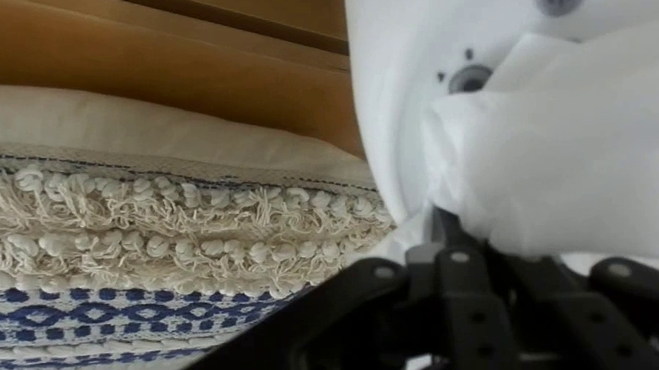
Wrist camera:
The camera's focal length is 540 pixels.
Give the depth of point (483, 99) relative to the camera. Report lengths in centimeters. 15.1cm
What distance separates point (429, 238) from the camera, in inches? 6.2in
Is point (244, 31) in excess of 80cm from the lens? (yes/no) no
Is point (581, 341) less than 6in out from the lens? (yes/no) yes
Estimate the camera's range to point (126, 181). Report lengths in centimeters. 36.6cm
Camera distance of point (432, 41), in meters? 0.153m
